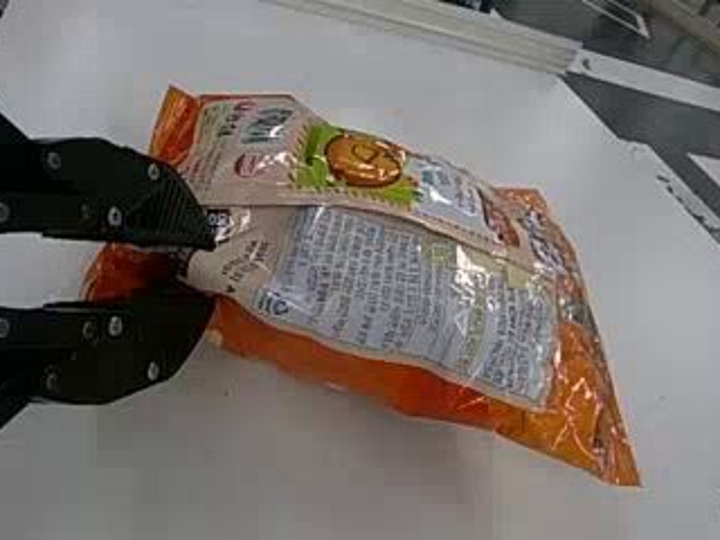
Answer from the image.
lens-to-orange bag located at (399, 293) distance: 18.1 cm
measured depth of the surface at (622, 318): 33.0 cm
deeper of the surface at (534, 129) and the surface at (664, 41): The surface at (664, 41)
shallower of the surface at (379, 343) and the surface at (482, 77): The surface at (379, 343)
